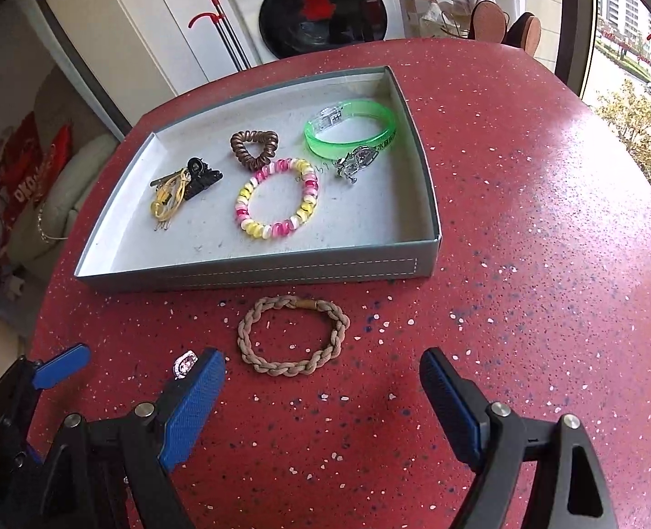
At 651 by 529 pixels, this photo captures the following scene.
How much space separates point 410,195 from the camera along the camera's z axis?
0.170 meters

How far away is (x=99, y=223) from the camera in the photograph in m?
0.213

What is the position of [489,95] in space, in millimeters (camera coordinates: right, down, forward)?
(176, -183, 224)

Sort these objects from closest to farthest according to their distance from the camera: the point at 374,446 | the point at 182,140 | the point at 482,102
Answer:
the point at 374,446 → the point at 482,102 → the point at 182,140

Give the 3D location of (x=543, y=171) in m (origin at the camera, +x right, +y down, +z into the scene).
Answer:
(0.172, -0.076, 0.165)

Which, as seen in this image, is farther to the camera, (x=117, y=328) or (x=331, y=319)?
(x=117, y=328)

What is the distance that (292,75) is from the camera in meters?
0.328

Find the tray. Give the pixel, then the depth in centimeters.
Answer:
(255,273), 15.1 centimeters

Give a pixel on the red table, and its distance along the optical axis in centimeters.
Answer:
(535, 262), 13.6 centimeters

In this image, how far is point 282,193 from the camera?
0.199m

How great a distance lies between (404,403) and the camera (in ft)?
0.394

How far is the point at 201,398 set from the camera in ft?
0.277

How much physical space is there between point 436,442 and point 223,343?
0.131m

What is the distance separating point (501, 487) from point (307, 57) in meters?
0.502

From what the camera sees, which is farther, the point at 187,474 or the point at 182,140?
the point at 182,140

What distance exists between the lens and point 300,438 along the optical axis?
0.400 ft

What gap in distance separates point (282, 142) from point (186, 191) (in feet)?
0.311

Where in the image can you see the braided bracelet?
(293, 336)

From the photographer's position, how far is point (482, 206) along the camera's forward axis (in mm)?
163

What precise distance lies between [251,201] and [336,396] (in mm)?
149
